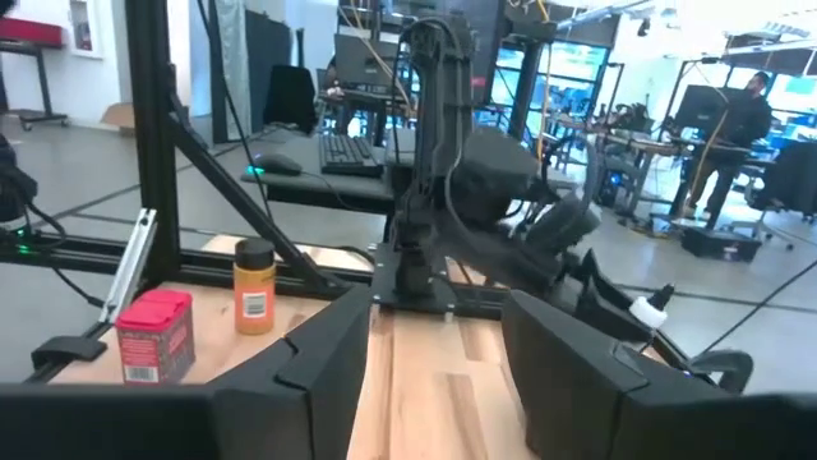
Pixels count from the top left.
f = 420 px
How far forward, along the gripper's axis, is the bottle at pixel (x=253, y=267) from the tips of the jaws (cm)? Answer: 33.8 cm.
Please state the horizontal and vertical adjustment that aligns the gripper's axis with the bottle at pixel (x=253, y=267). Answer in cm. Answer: 18.8 cm left, 15.0 cm down.
